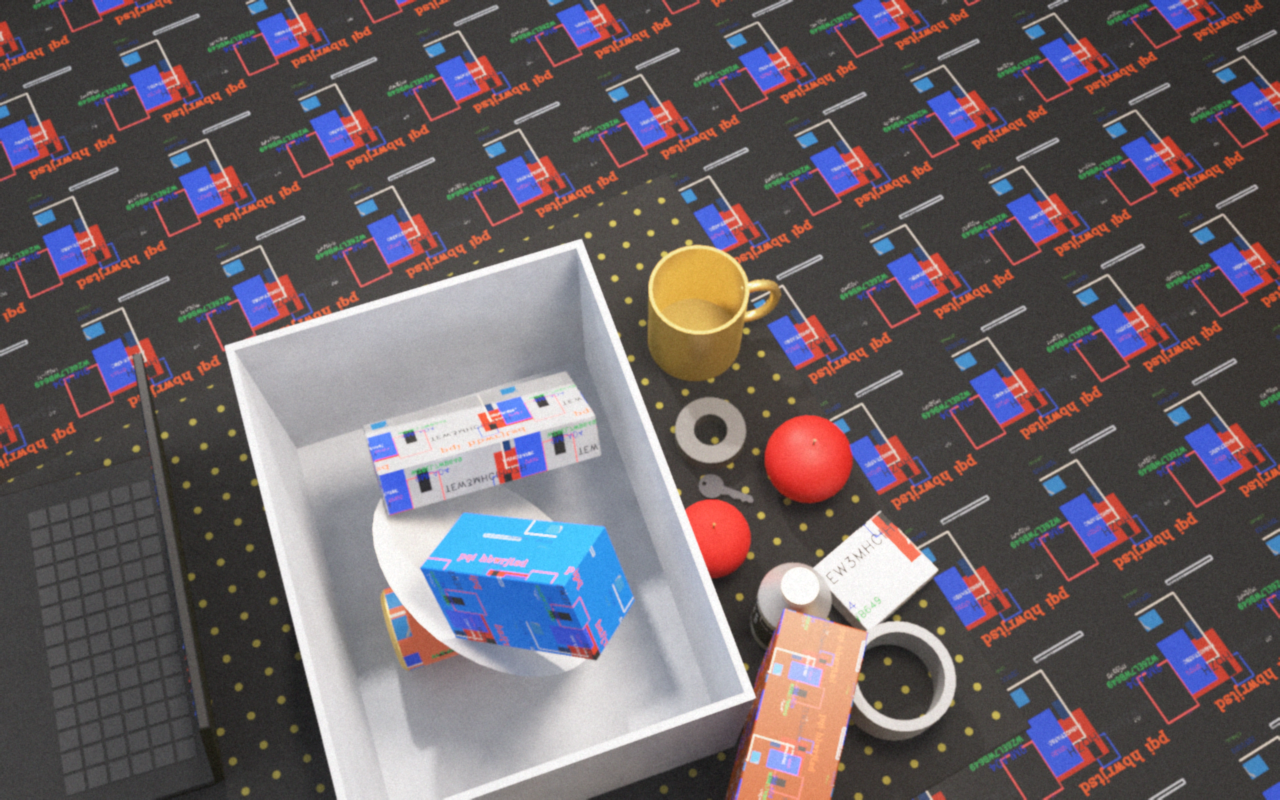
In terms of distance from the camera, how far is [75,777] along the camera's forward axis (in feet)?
3.705

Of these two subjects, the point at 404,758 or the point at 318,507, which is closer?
the point at 404,758

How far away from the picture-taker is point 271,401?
1159mm

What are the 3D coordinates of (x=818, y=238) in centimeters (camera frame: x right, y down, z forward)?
(32.3, -29.2, 240.4)

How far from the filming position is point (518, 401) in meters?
1.121

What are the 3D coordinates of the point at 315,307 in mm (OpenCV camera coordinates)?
(-573, -163, 2344)

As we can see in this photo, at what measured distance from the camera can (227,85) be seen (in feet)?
8.307

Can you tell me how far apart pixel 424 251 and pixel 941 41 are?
1.081 metres

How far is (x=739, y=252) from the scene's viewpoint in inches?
94.17

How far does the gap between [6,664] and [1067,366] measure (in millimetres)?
1751

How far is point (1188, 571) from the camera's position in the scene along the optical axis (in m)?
2.159

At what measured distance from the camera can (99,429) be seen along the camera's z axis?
2250 mm

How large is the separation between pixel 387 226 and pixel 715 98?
665 mm

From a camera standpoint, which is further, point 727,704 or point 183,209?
point 183,209

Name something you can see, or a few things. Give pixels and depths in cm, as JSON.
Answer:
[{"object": "mug", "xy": [700, 304], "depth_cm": 132.2}]

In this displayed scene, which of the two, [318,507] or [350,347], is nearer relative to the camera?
[350,347]

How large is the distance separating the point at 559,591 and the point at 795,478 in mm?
334

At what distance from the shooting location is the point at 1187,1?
8.603ft
